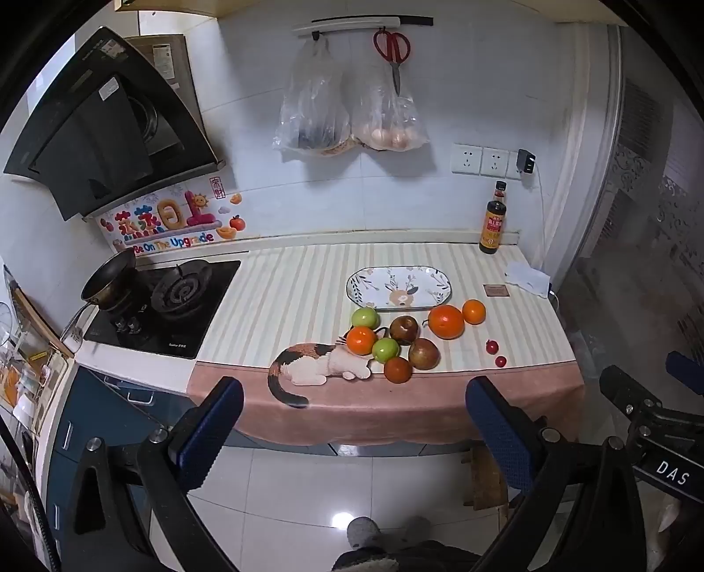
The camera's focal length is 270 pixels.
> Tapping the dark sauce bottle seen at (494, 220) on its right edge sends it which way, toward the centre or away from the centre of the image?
toward the centre
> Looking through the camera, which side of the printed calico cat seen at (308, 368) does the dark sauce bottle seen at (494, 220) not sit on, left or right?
left
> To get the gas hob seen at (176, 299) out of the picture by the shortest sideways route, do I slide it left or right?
left
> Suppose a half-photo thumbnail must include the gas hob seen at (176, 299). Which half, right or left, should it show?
left
